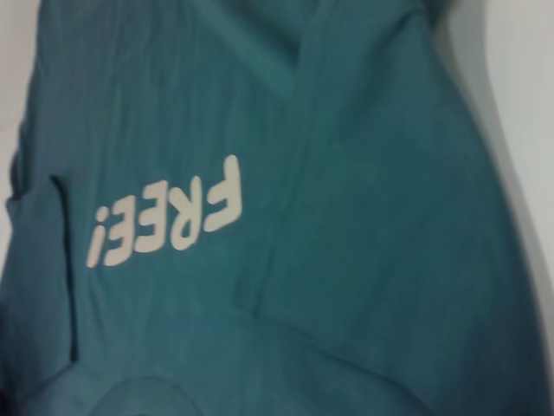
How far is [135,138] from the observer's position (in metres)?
0.44

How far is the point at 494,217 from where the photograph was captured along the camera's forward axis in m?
0.22

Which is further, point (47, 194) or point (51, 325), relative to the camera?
point (47, 194)

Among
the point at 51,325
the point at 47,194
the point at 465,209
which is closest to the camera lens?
the point at 465,209

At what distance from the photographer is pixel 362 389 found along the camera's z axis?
24.0cm

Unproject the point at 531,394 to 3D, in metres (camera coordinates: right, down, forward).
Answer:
(0.093, 0.068, 0.197)

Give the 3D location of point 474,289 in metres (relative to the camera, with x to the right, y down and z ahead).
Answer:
(0.079, 0.033, 0.217)

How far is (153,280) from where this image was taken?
0.37 meters

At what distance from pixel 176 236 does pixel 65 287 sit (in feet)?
0.48

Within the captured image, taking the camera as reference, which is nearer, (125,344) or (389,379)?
(389,379)

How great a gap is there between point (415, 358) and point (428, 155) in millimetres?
91

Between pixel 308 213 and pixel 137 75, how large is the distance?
0.26 m

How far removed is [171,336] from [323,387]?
12.7 centimetres

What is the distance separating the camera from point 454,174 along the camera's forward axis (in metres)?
0.23

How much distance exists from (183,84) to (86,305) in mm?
191

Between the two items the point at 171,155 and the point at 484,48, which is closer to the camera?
the point at 484,48

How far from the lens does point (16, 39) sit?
71.8cm

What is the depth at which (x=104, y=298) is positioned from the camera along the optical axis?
0.41 metres

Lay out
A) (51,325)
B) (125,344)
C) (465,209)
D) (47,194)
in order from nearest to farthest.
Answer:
(465,209) < (125,344) < (51,325) < (47,194)

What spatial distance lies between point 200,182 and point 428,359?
202mm

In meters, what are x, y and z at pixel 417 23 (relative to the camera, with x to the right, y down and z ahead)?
(0.063, -0.087, 0.245)

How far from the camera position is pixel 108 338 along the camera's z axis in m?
0.39

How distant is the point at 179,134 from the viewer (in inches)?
15.57
